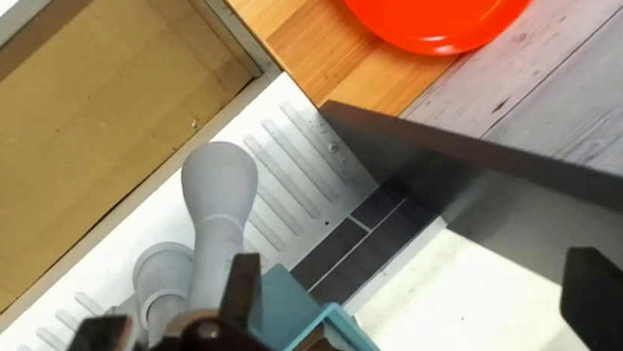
Tell me the distance from the viewpoint to point x=374, y=161.
a. 61.3 cm
b. 37.6 cm
c. 23.0 cm
Answer: b
If I drew a straight line from point x=46, y=272 to point x=374, y=161, how long would it be?
a. 106.6 cm
b. 69.4 cm
c. 29.5 cm
d. 45.2 cm
Answer: c
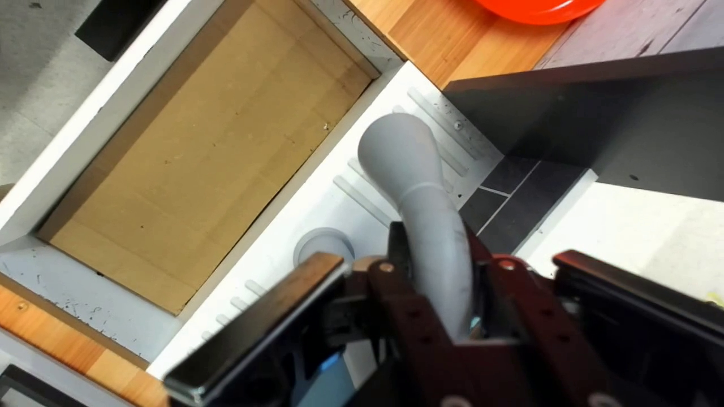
Tell me the distance from the viewpoint to the tap faucet at x=430, y=212.
a. 15.3 cm
b. 9.4 cm
Answer: a
If I drew a straight line from point x=603, y=159 to the tap faucet at x=430, y=212, how long would it be?
a. 21.2 cm
b. 13.4 cm
c. 8.4 cm
Answer: b
